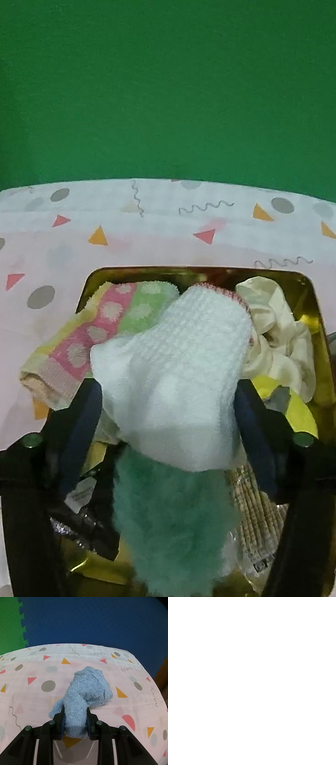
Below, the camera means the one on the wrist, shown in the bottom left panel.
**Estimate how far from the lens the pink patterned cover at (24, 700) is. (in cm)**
12.0 cm or so.

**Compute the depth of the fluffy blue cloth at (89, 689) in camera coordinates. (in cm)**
I'd say 10.2 cm.

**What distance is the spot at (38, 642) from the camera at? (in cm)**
Around 30.3 cm.

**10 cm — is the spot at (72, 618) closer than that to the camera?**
No.

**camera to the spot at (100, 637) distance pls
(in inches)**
It's about 12.8 in away.

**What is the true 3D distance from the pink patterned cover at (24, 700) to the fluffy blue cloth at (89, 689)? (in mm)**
Looks like 125 mm.

